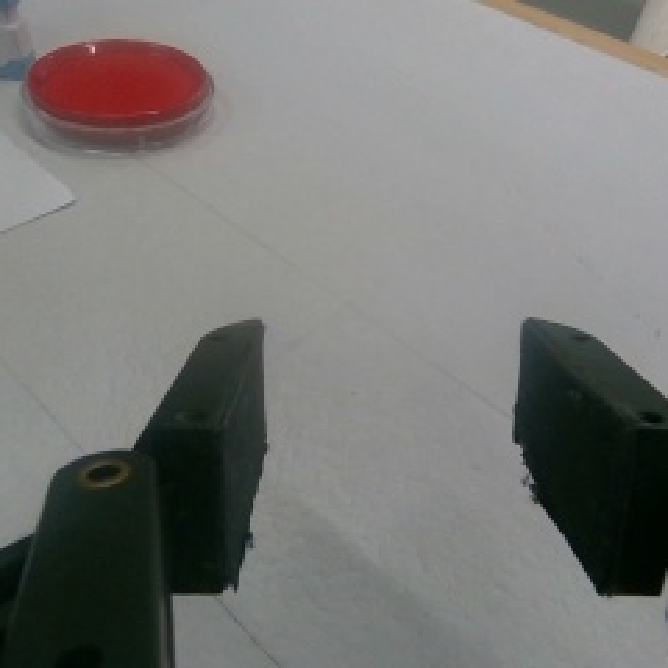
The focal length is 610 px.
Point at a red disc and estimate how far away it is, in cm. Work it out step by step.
Pixel: (112, 82)
Edge pixels: (26, 83), (210, 83)
Size in the image = 210 − 26 = 184 px
Physical size ≈ 7.6 cm
Depth = focal length × physical size / size in the image = 610 × 7.6 / 184 = 25.2 cm
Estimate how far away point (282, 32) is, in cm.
35.0
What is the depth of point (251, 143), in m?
0.26
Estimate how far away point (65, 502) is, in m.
0.06
